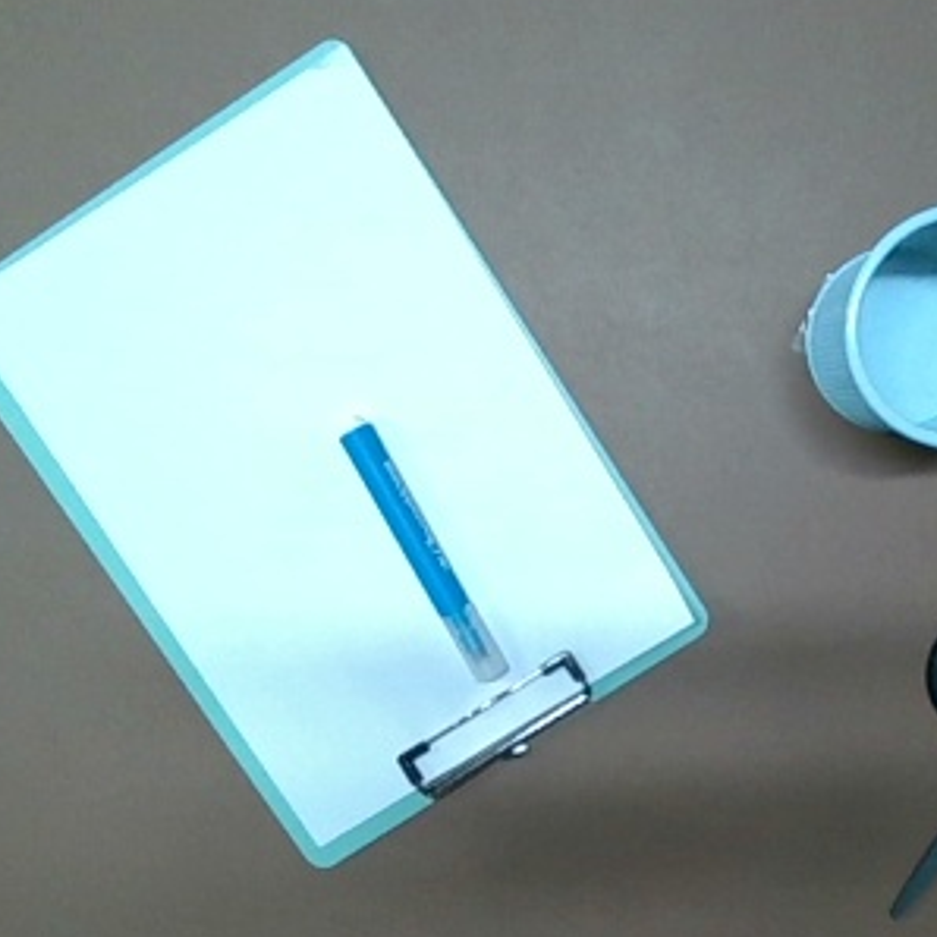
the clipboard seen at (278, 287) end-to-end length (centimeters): 31.2
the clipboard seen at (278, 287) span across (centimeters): 22.1
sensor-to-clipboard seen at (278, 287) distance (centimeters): 54.1
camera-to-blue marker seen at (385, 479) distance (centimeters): 53.9
